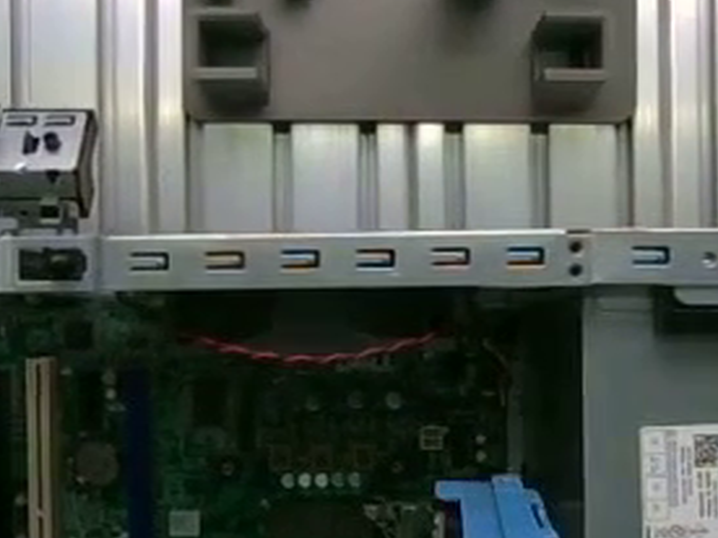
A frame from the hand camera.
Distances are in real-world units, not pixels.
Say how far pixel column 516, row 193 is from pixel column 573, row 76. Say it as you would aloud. Six centimetres.
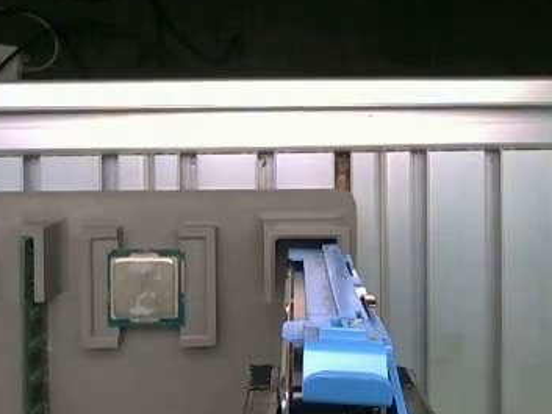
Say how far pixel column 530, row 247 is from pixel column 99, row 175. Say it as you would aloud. Twenty-three centimetres.
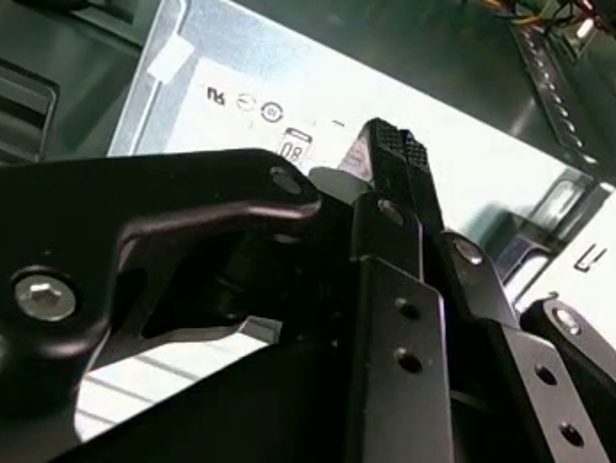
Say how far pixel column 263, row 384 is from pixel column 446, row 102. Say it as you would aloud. Fourteen centimetres.
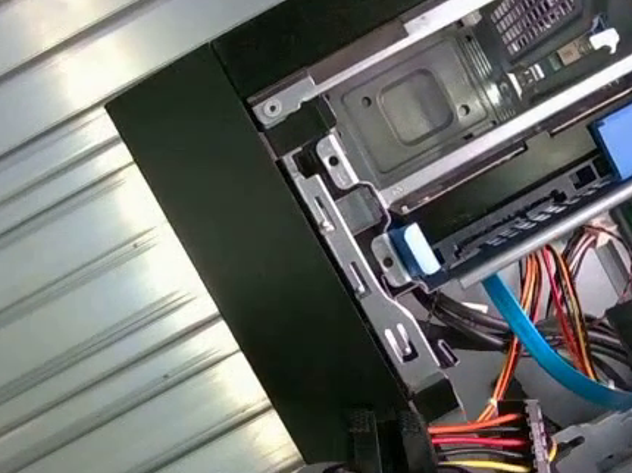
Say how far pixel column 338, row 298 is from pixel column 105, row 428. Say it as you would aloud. Twenty-five centimetres.
